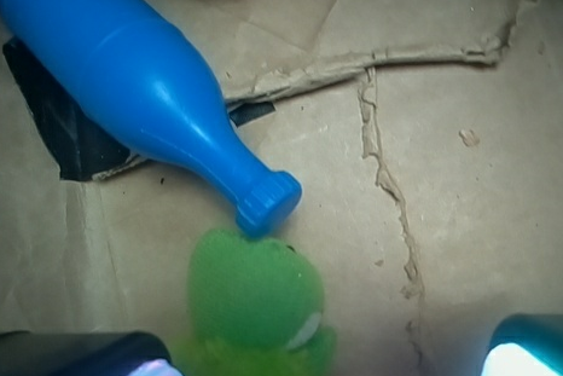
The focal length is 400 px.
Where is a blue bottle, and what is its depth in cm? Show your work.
Location: (126, 64)
Edge pixels: (107, 131), (187, 40)
Apparent span = √((187 − 107)² + (131 − 40)²) = 121 px
Actual span ≈ 3.3 cm
Depth = focal length × actual span ÷ apparent span = 400 × 3.3 ÷ 121 = 10.9 cm
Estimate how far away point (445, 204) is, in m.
0.121
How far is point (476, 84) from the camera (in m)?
0.123
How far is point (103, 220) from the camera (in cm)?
13.0
